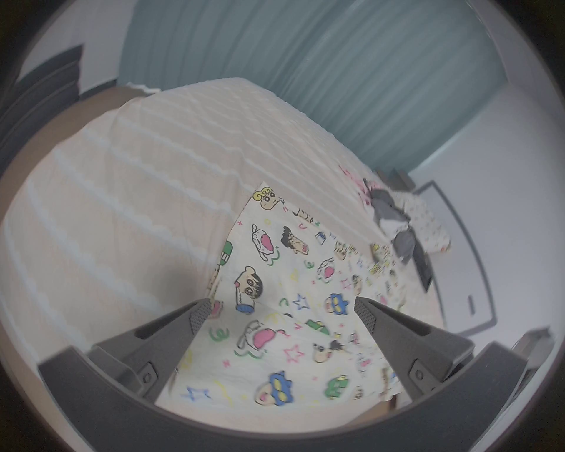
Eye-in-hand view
how far away is pixel <199, 218> from the camera in this shot
Answer in centimeters. Answer in JSON.
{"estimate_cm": 19.4}
Please tell me the depth of pixel <230, 280> as seen from the camera. Answer in centimeters. Answer in JSON.
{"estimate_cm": 16.8}
Is pixel <307, 205> or is pixel <374, 163> the farther one from the camera? Answer in JSON.
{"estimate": "pixel <374, 163>"}
Range to pixel <159, 136>? Answer in centimeters. Answer in JSON.
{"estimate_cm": 21.6}
How far back from the lens is pixel <183, 154>? Answer in centimeters. Answer in JSON.
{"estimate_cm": 23.0}
If I drew a straight line from pixel <307, 205> to pixel <161, 131>, how long would it be? Answer in centimeters. Answer in JSON.
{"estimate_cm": 35.3}
From the viewpoint of this shot, is pixel <161, 131> under 9 cm away? Answer in JSON.
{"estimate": false}
